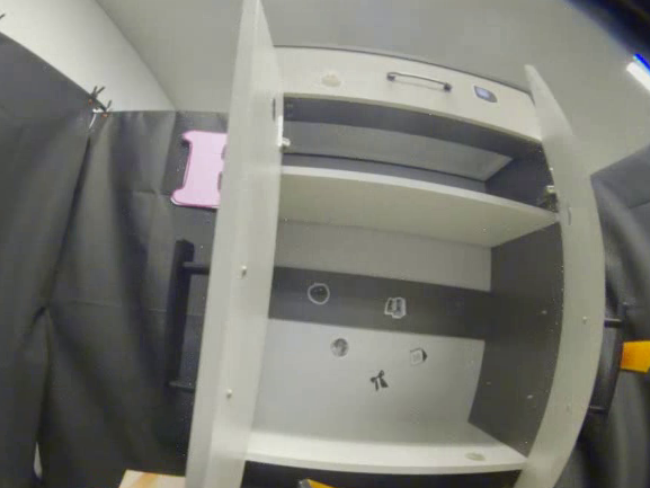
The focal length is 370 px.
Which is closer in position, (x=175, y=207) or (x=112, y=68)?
(x=175, y=207)

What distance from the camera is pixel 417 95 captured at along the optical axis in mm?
591

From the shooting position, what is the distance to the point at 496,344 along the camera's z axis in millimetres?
717

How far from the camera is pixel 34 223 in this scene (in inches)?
31.64

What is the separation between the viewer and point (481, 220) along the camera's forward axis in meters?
0.667

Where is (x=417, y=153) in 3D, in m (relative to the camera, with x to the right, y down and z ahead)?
(0.218, -0.229, 0.771)

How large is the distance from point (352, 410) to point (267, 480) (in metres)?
0.261

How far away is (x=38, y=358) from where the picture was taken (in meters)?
0.743

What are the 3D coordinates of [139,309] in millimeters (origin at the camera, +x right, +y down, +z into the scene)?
(-526, 205, 909)

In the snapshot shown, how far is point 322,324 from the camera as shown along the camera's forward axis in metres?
0.753

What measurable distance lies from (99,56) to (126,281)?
1471 millimetres

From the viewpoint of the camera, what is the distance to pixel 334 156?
2.703 ft

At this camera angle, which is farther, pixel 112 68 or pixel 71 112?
pixel 112 68

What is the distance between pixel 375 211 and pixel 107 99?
1.391m

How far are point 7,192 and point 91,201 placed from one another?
0.998 ft

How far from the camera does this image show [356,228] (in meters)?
0.819

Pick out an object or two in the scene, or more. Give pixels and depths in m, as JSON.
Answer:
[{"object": "grey cabinet", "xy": [385, 352], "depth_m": 0.749}]

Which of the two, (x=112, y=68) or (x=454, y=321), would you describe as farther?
(x=112, y=68)
